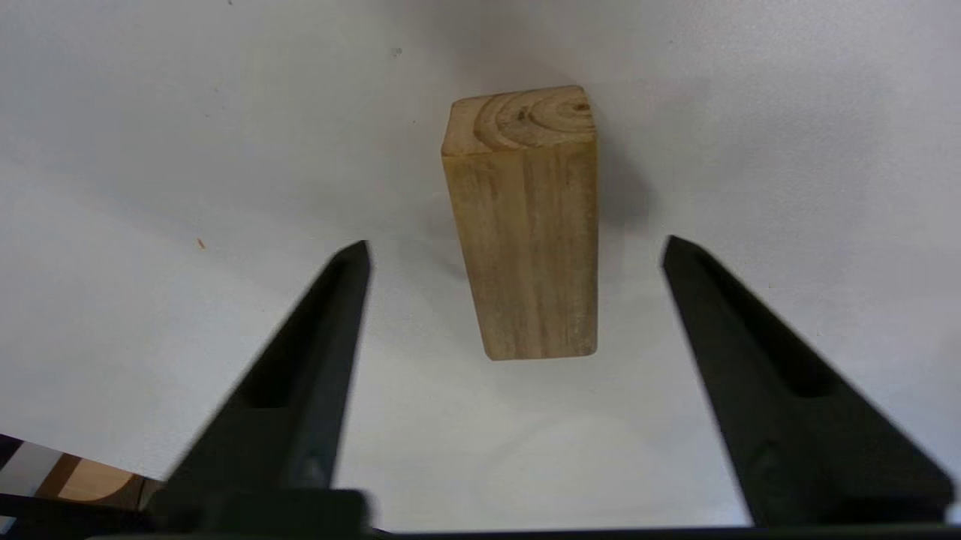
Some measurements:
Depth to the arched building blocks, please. The arched building blocks sits 10 centimeters from the camera.
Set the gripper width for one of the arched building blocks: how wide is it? To grasp one of the arched building blocks, the gripper must open about 3 centimeters.
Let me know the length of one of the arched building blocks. Taking its longest dimension, one of the arched building blocks measures about 6 centimeters.
